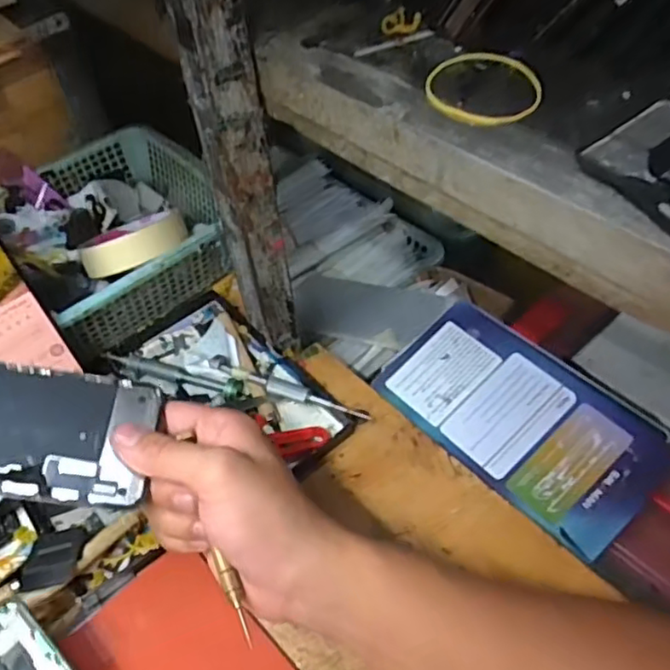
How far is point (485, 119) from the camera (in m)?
0.29
